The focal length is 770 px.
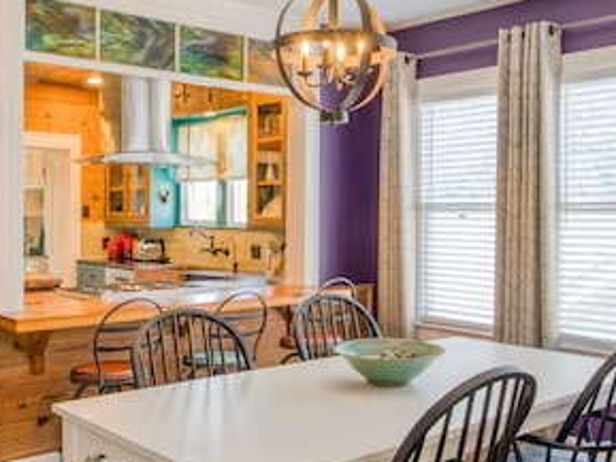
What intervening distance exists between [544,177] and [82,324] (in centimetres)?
249

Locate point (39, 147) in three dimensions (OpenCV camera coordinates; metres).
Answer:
(-2.45, -0.76, 7.12)

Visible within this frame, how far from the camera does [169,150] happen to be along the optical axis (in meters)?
6.00

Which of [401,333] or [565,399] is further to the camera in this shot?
[401,333]

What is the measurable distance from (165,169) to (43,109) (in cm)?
123

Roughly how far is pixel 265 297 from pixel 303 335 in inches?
45.0

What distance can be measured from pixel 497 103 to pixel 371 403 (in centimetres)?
251

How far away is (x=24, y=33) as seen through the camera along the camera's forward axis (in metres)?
3.77

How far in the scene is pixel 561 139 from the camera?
419cm

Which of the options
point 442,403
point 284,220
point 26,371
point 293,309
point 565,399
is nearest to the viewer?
point 442,403

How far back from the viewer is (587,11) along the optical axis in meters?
4.10

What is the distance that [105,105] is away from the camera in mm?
6252

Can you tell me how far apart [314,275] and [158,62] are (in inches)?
68.4

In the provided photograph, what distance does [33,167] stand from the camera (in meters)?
7.53

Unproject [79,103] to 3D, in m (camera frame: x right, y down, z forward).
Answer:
(-2.18, -1.22, 7.45)

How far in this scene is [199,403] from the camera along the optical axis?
7.96 feet

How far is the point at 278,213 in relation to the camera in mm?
6011

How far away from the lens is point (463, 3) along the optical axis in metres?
4.60

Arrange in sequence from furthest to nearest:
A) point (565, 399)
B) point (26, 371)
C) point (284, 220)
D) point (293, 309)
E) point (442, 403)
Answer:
point (284, 220), point (293, 309), point (26, 371), point (565, 399), point (442, 403)

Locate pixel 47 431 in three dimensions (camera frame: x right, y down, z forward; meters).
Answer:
(-1.28, 0.99, 3.85)

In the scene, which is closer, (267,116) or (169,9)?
(169,9)

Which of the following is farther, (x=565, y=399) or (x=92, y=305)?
(x=92, y=305)

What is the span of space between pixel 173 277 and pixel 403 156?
2435 mm
